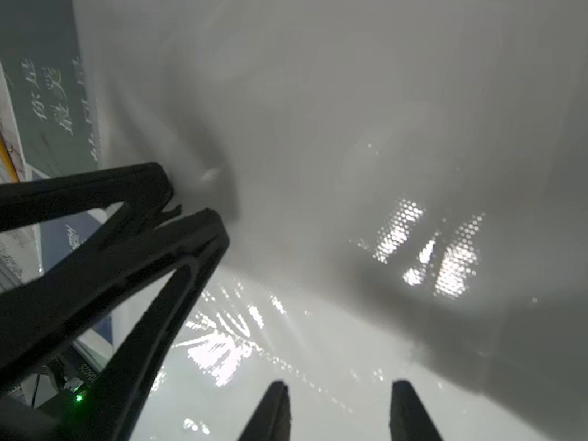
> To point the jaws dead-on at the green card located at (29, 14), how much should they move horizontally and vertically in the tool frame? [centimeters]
15.4 cm left, then 7.9 cm up
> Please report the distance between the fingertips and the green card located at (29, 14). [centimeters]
Approximately 22.1 cm
